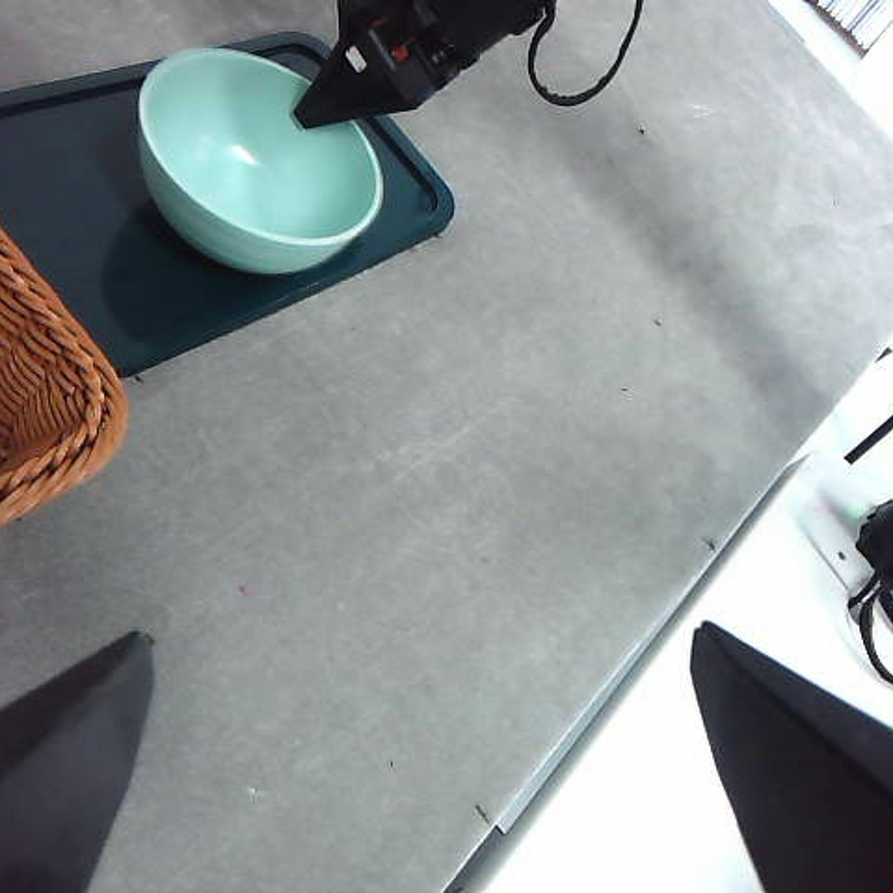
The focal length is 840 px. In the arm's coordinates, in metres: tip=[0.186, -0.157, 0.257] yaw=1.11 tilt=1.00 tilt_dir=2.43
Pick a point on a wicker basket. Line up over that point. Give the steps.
Wicker basket: pixel (4, 404)
Going straight down, the gripper lands at: (194, 875)
Error right in the picture: about -0.103 m
Error up in the picture: about 0.158 m
Picture right, in the arm's axes = (cos(yaw), sin(yaw)) = (cos(1.11), sin(1.11)) = (0.445, 0.896)
Picture up, in the arm's axes = (-sin(yaw), cos(yaw)) = (-0.896, 0.445)
Move = error right * picture right + error up * picture up = -0.103 * (0.445, 0.896) + 0.158 * (-0.896, 0.445) = (-0.187, -0.022) m
Goal = tip + move = (0.186, -0.157) + (-0.187, -0.022) = (-0.001, -0.179) m
Distance to move = sqrt((-0.187)^2 + (-0.022)^2) = 0.188 m
Lined up before the move (within 0.02 m)? 0.188 >= 0.02, so no
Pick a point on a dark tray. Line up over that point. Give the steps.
Dark tray: pixel (49, 149)
Going straight down, the gripper lands at: (194, 875)
Error right in the picture: about -0.124 m
Error up in the picture: about 0.319 m
Picture right, in the arm's axes = (cos(yaw), sin(yaw)) = (cos(1.11), sin(1.11)) = (0.445, 0.896)
Picture up, in the arm's axes = (-sin(yaw), cos(yaw)) = (-0.896, 0.445)
Move = error right * picture right + error up * picture up = -0.124 * (0.445, 0.896) + 0.319 * (-0.896, 0.445) = (-0.341, 0.031) m
Goal = tip + move = (0.186, -0.157) + (-0.341, 0.031) = (-0.155, -0.126) m
Distance to move = sqrt((-0.341)^2 + 0.031^2) = 0.342 m
Lined up before the move (within 0.02 m)? 0.342 >= 0.02, so no
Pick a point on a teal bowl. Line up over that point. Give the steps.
Teal bowl: pixel (265, 194)
Going straight down, the gripper lands at: (194, 875)
Error right in the picture: about -0.016 m (as if seen from straight overhead; perspective puts the point's pixel right of the landing spot)
Error up in the picture: about 0.335 m
Picture right, in the arm's axes = (cos(yaw), sin(yaw)) = (cos(1.11), sin(1.11)) = (0.445, 0.896)
Picture up, in the arm's axes = (-sin(yaw), cos(yaw)) = (-0.896, 0.445)
Move = error right * picture right + error up * picture up = -0.016 * (0.445, 0.896) + 0.335 * (-0.896, 0.445) = (-0.307, 0.135) m
Goal = tip + move = (0.186, -0.157) + (-0.307, 0.135) = (-0.121, -0.022) m
Distance to move = sqrt((-0.307)^2 + 0.135^2) = 0.335 m
Lined up before the move (within 0.02 m)? 0.335 >= 0.02, so no
